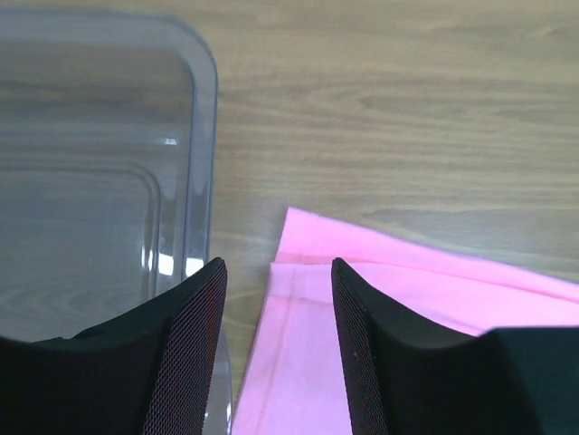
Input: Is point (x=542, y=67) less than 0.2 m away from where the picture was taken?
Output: No.
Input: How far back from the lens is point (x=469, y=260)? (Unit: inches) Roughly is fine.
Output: 11 in.
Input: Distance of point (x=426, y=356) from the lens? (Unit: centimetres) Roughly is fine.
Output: 6 cm.
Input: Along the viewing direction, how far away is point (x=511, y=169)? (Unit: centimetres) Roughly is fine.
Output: 28 cm.
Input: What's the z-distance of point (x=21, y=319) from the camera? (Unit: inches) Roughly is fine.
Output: 10 in.
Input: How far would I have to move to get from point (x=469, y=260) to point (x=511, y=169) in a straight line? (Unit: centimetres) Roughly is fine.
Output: 8 cm.
